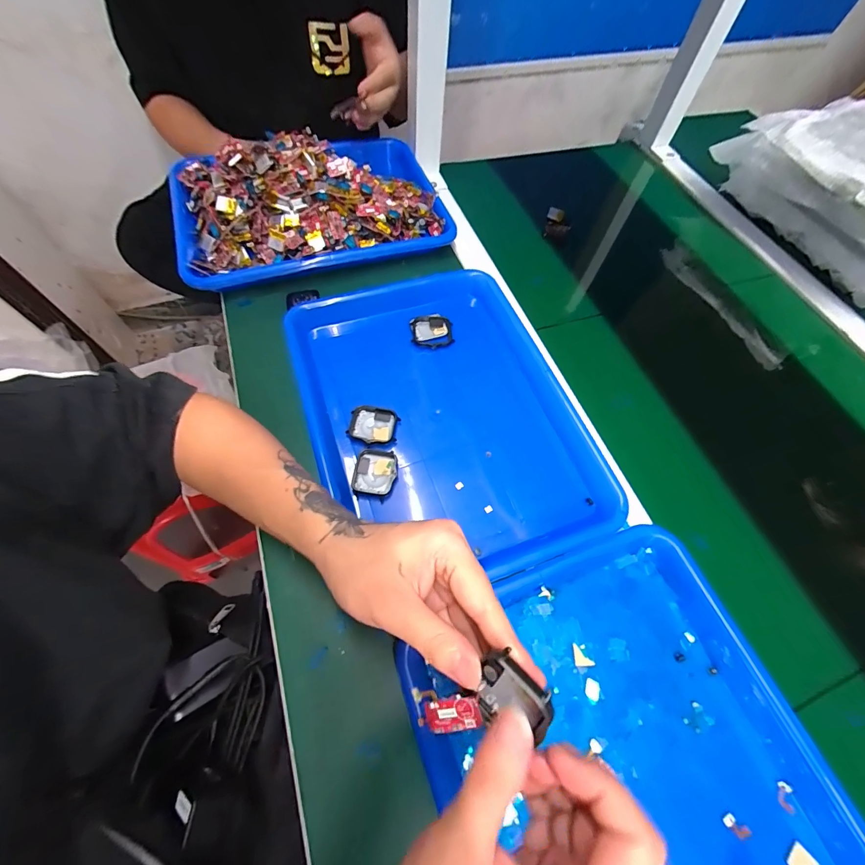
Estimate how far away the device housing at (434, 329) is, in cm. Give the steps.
Endpoints: (411, 331), (452, 331)
Real size: about 4.8 cm
Apparent size = 452 - 411 = 41 px
Focal length: about 370 px
Distance from the camera = focal length * real size / apparent size = 370 * 4.8 / 41 = 43.3 cm
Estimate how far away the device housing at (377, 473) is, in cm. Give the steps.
Endpoints: (352, 475), (397, 474)
Real size: about 4.2 cm
Apparent size = sqrt((397 - 352)^2 + (475 - 474)^2) = 45 px
Distance from the camera = focal length * real size / apparent size = 370 * 4.2 / 45 = 34.5 cm
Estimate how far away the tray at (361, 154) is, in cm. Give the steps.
Endpoints: (174, 237), (445, 206)
Real size: about 36.0 cm
Apparent size = sqrt((445 - 174)^2 + (237 - 206)^2) = 273 px
Distance from the camera = focal length * real size / apparent size = 370 * 36.0 / 273 = 48.8 cm
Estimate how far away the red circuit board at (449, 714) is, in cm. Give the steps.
Endpoints: (424, 714), (481, 714)
Real size: about 3.0 cm
Apparent size = 481 - 424 = 57 px
Distance from the camera = focal length * real size / apparent size = 370 * 3.0 / 57 = 19.5 cm
